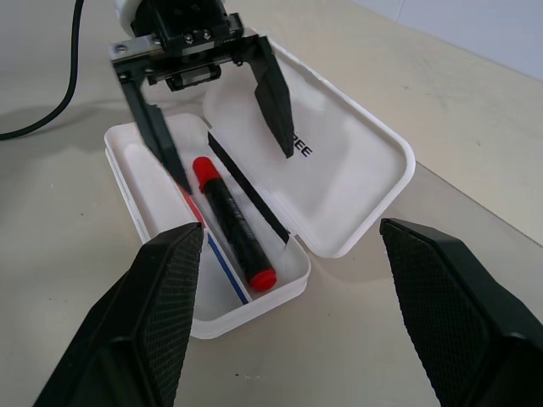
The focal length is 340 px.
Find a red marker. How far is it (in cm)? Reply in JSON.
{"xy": [259, 271], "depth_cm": 21.0}
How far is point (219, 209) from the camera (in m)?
0.246
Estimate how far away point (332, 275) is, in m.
0.234
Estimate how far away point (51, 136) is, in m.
0.298
